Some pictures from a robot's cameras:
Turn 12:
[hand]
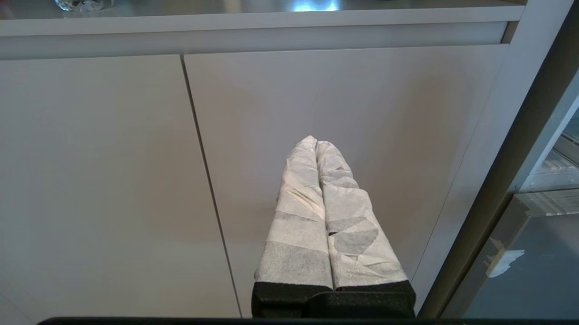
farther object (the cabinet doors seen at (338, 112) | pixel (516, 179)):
pixel (516, 179)
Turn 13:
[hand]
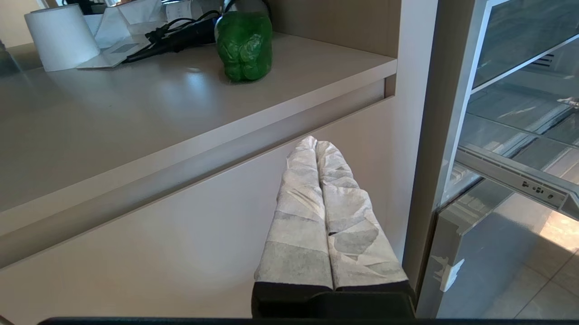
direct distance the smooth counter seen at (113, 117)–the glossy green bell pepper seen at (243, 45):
7 in
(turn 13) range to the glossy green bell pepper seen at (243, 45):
13 in
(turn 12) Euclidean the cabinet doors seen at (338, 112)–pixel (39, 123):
18 in
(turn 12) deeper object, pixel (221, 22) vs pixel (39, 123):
pixel (39, 123)
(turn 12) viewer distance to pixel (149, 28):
15 in
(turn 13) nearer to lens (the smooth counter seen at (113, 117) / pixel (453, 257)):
the smooth counter seen at (113, 117)
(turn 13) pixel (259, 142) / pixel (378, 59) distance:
8 in
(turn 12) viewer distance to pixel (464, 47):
17 in
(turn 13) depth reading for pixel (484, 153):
21 in
